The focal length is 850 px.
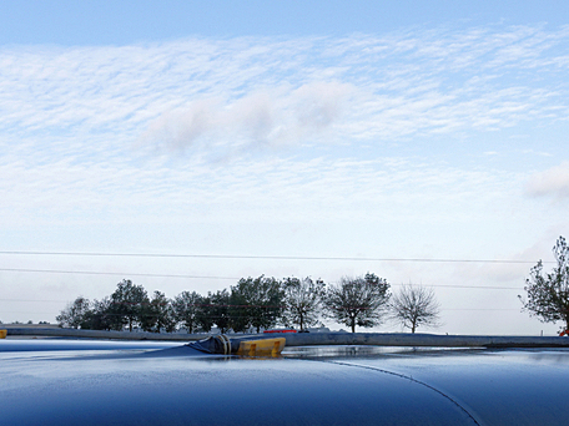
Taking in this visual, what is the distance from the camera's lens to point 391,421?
13.2 ft

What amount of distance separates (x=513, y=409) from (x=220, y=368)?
1673 mm

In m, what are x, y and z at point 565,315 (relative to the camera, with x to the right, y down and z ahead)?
(13.20, 4.85, 38.94)

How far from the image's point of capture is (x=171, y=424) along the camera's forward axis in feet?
11.8

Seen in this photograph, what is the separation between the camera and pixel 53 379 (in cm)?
436

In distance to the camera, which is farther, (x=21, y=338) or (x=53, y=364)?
(x=21, y=338)

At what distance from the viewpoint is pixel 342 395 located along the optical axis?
166 inches

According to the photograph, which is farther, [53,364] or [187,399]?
[53,364]

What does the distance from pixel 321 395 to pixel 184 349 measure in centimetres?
278

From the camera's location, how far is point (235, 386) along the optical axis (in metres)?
4.23

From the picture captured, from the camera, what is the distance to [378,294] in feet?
138

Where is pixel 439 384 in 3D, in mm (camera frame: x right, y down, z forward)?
(870, 963, 4667)

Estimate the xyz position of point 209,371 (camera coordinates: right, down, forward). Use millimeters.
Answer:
(-419, 892, 4721)

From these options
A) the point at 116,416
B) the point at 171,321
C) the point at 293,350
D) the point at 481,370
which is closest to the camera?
the point at 116,416

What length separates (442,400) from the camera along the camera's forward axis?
4379 millimetres

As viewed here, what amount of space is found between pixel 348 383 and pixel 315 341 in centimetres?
386

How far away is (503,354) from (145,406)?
3.99 m

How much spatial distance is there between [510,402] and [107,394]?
7.00 ft

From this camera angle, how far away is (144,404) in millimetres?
3784

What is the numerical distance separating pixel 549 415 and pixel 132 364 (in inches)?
98.2

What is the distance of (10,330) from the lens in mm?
15399

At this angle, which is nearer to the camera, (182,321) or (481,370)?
(481,370)

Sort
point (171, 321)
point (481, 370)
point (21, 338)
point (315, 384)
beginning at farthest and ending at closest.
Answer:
point (171, 321), point (21, 338), point (481, 370), point (315, 384)
